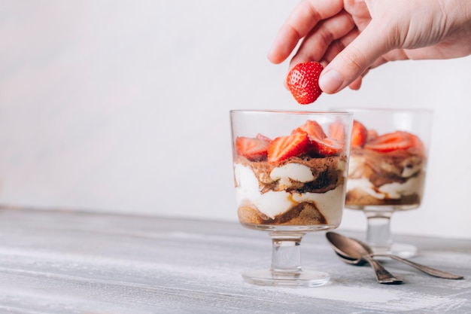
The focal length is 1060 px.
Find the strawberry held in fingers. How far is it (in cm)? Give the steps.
Pixel: (305, 82)
Edge pixels: (302, 104), (308, 62)
Apparent span = sqrt((308 - 302)^2 + (104 - 62)^2) = 42 px
Actual span: about 3.0 cm
Depth = focal length * actual span / apparent span = 1060 * 3.0 / 42 = 75.7 cm
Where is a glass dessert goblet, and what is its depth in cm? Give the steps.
Pixel: (289, 183)
Edge pixels: (286, 285), (292, 112)
Apparent span = sqrt((292 - 286)^2 + (285 - 112)^2) = 173 px
Actual span: about 11.7 cm
Depth = focal length * actual span / apparent span = 1060 * 11.7 / 173 = 71.7 cm
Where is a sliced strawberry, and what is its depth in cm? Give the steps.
Pixel: (390, 141)
Edge pixels: (364, 146), (411, 138)
Apparent span = sqrt((411 - 364)^2 + (146 - 138)^2) = 48 px
Actual span: about 3.8 cm
Depth = focal length * actual span / apparent span = 1060 * 3.8 / 48 = 83.9 cm
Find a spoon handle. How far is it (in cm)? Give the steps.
Pixel: (423, 267)
Edge pixels: (371, 254), (462, 278)
Apparent span = sqrt((462 - 371)^2 + (278 - 254)^2) = 94 px
Actual span: about 6.7 cm
Depth = focal length * actual span / apparent span = 1060 * 6.7 / 94 = 75.6 cm
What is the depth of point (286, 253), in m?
0.75
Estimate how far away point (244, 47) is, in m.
1.11
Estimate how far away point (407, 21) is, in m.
0.72
